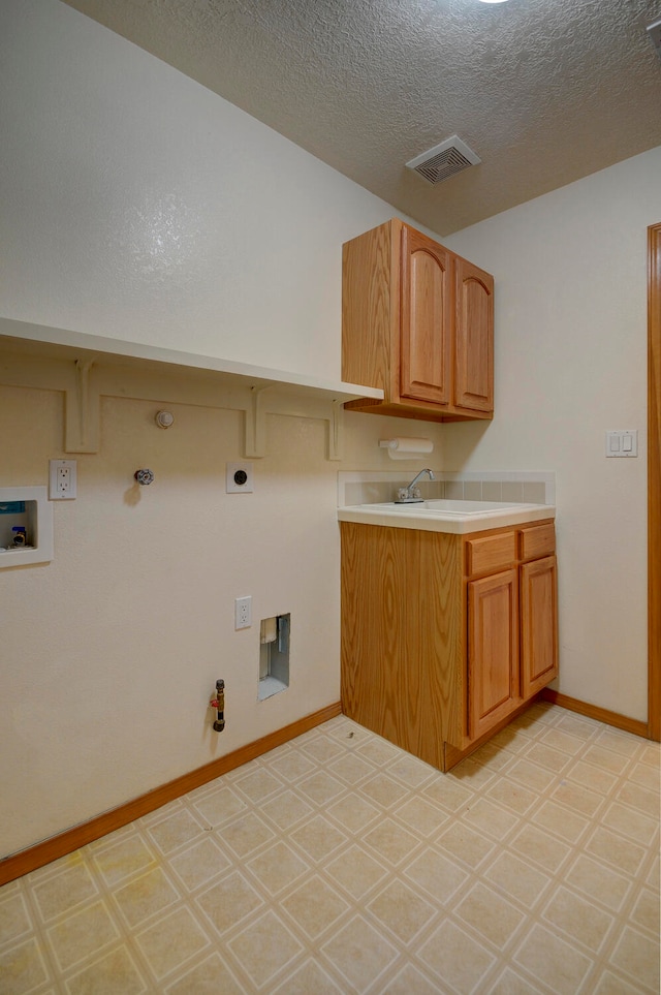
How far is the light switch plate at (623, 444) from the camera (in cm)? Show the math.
Edges: (606, 444), (638, 444)
True size ≈ 13.4 cm
Size in the image = 638 - 606 = 32 px
Focal length ≈ 460 px
Distance from the camera = focal length · true size / size in the image = 460 · 13.4 / 32 = 192.6 cm
